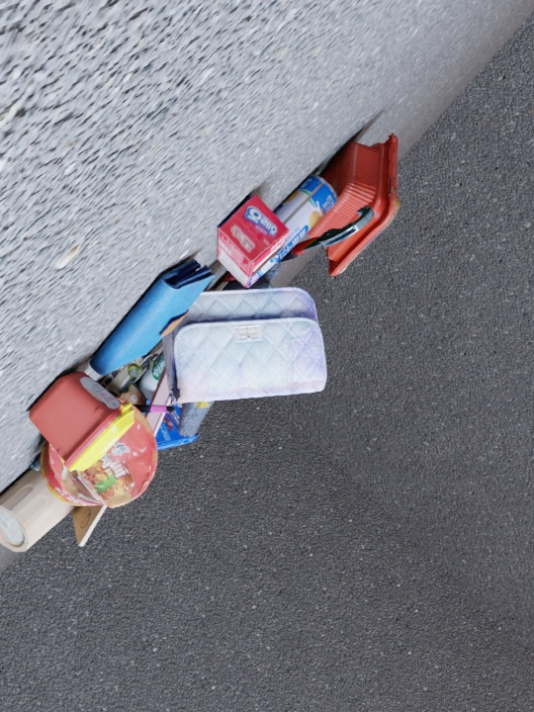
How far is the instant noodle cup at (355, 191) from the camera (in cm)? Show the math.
Edge pixels: (358, 142), (332, 276)
Physical size ~ 20.0 cm
Apparent size = sqrt((358 - 332)**2 + (276 - 142)**2) = 136 px
Focal length ~ 910 px
Depth = focal length * physical size / apparent size = 910 * 20.0 / 136 = 133.8 cm
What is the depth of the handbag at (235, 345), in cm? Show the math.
Edge pixels: (164, 345), (324, 345)
Physical size ~ 19.7 cm
Apparent size = 324 - 164 = 160 px
Depth = focal length * physical size / apparent size = 910 * 19.7 / 160 = 112.0 cm
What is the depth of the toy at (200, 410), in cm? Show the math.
Edge pixels: (271, 268), (187, 436)
Physical size ~ 28.2 cm
Apparent size = sqrt((271 - 187)**2 + (436 - 268)**2) = 188 px
Depth = focal length * physical size / apparent size = 910 * 28.2 / 188 = 136.5 cm
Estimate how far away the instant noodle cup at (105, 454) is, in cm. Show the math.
Edge pixels: (50, 488), (152, 434)
Physical size ~ 14.4 cm
Apparent size = sqrt((152 - 50)**2 + (488 - 434)**2) = 115 px
Depth = focal length * physical size / apparent size = 910 * 14.4 / 115 = 113.9 cm
